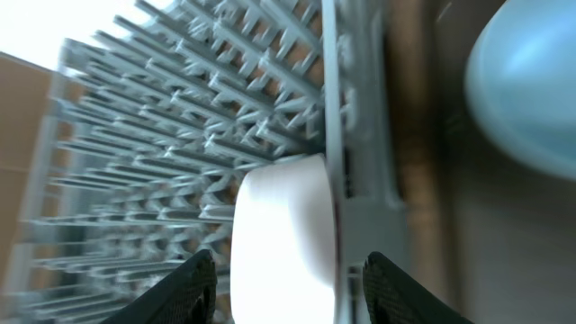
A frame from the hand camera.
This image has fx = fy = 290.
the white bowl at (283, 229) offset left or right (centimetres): left 0.2
